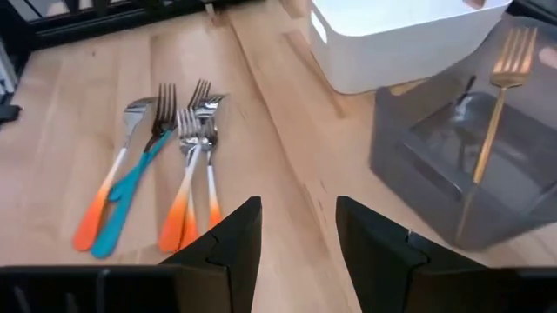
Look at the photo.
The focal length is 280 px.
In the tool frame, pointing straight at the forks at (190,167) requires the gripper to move down.
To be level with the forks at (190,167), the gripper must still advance 0.18 meters.
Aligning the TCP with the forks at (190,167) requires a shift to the left.
